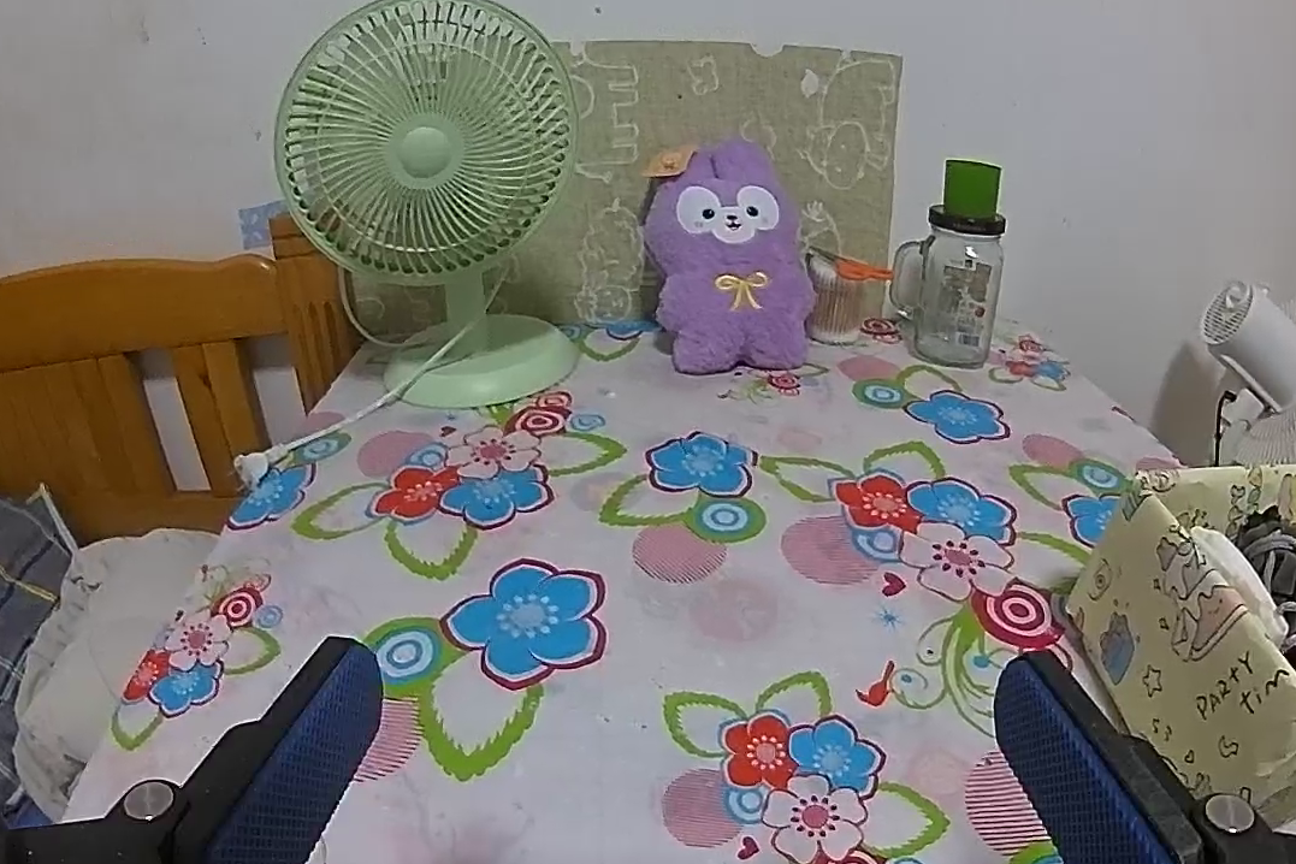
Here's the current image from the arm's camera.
[request] Suppose a robot must pull the green desk fan, not push it, so it lines up with the image centre. Which side of the green desk fan should the gripper hold, right or left?
[reply] Right
[request] After rotating the frame by 180°, which direction from the green desk fan, left or right, would you look to find the purple plush toy?
[reply] Left
[request] If you stood in front of the camera, facing it, which way, right or left, would you turn your head to look straight at the wooden headboard at <58, 317>?
[reply] Right
[request] With the gripper at the image centre, which of its sides is more likely to bump the wooden headboard at <58, 317>, right or left?
[reply] Left
[request] Suppose the green lid moved straight down the image without any sideways drift. Would it end up in the left half of the frame?
[reply] No
